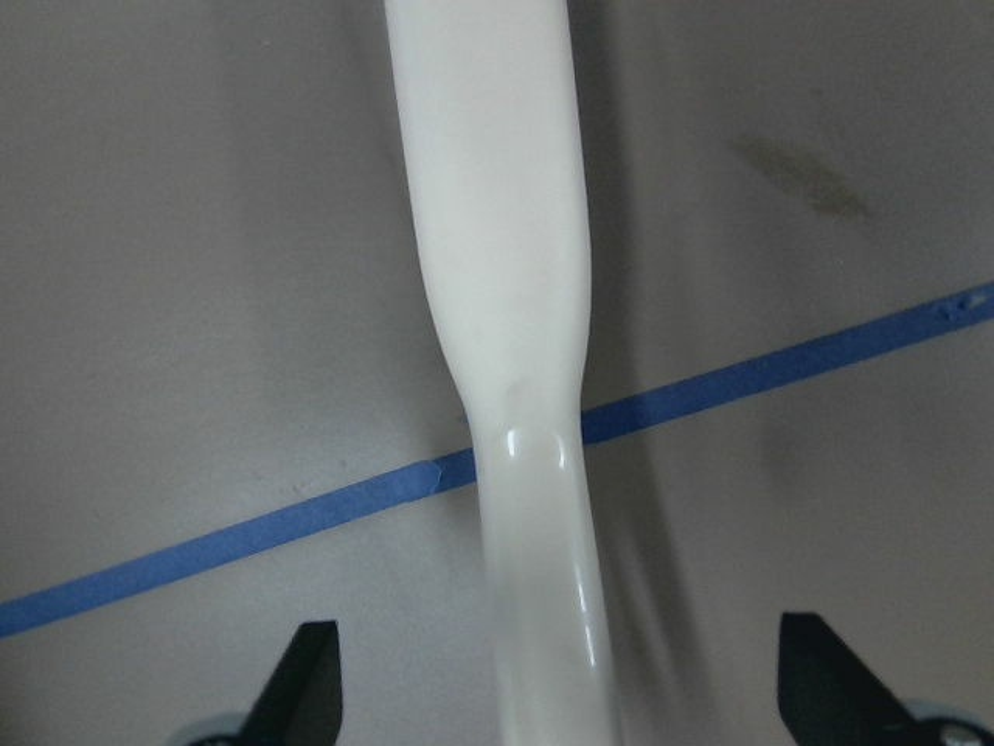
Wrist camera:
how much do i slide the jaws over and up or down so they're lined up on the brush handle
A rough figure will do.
1 cm to the left, 12 cm up

